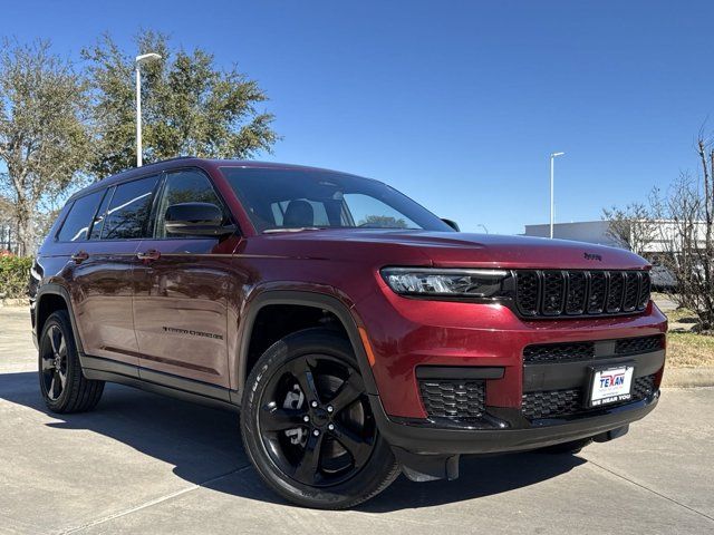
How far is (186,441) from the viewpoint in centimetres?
473

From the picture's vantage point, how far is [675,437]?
199 inches

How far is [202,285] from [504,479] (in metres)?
2.09

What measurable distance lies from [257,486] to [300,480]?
0.47m

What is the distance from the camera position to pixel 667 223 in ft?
38.8

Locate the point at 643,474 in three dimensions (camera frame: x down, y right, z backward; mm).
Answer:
(1281, 1771, -4195)

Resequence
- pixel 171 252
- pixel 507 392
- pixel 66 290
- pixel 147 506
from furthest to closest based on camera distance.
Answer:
pixel 66 290 → pixel 171 252 → pixel 147 506 → pixel 507 392

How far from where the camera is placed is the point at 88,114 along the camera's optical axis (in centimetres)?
2106

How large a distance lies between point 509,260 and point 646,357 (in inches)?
42.3

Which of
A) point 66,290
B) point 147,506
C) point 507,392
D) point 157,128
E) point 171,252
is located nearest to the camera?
point 507,392

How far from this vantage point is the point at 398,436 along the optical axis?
9.67 feet

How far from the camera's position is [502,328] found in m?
2.92

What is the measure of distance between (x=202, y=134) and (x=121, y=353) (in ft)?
59.5

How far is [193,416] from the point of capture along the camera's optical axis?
18.2ft

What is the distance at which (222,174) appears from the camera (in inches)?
165

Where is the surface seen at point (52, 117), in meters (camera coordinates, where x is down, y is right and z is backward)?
(-4.35, -8.82, -19.67)

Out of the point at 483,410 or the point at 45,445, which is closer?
the point at 483,410

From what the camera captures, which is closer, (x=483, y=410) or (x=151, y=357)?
(x=483, y=410)

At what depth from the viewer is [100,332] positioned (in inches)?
197

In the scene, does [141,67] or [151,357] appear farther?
[141,67]

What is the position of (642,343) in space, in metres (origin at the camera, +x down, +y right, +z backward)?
(0.40, 1.50, -3.56)

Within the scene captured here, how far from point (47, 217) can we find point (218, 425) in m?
18.3

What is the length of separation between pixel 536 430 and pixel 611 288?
2.95ft
